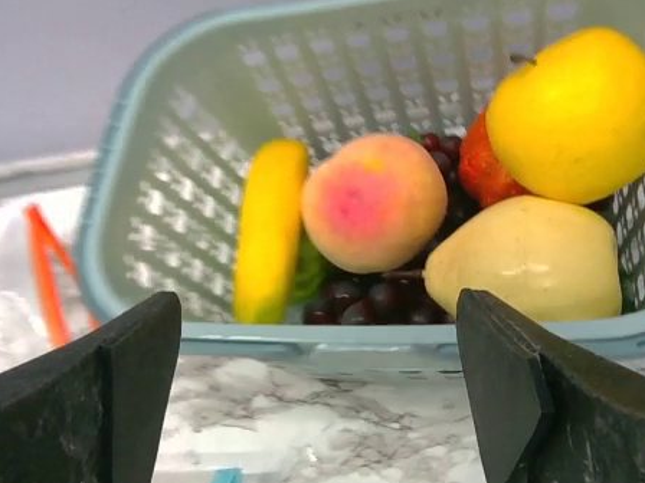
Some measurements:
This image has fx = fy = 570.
The teal basket at (169, 171) is at a depth of 13.0 in.
Of point (33, 33) and point (287, 155), the one sitting further away is point (33, 33).
Looking through the camera, the banana at (269, 229) is about 12.8 in away.
Seen from the camera, point (641, 134) lies at a depth of 9.2 in.
Relative to the camera, point (66, 46) sits at a depth of 17.5 in.
Going straight from the teal basket at (169, 171) to the banana at (269, 229) covers 2.7 in.
